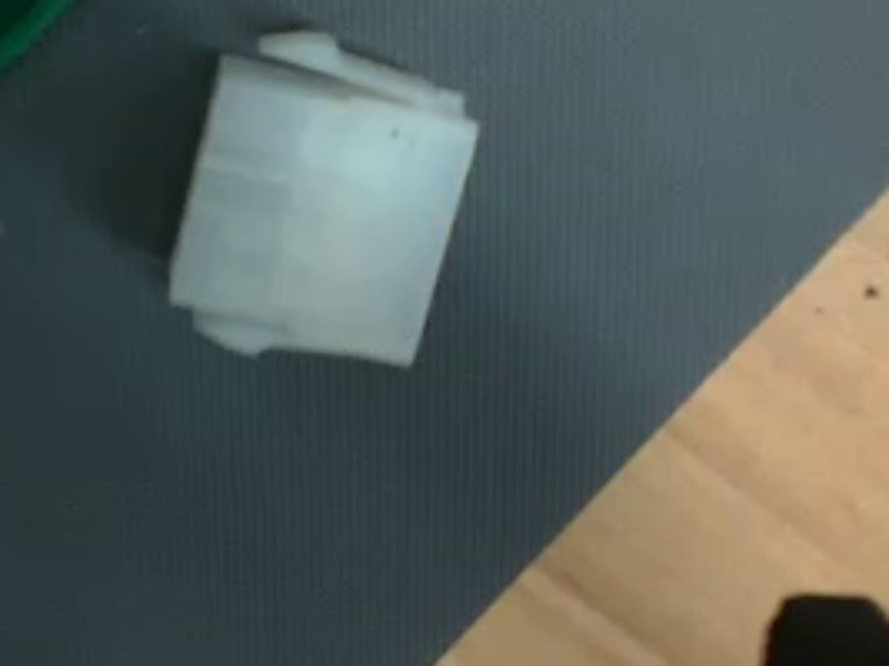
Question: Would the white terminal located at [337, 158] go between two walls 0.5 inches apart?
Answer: No

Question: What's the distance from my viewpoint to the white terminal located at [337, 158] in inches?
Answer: 7.3 inches

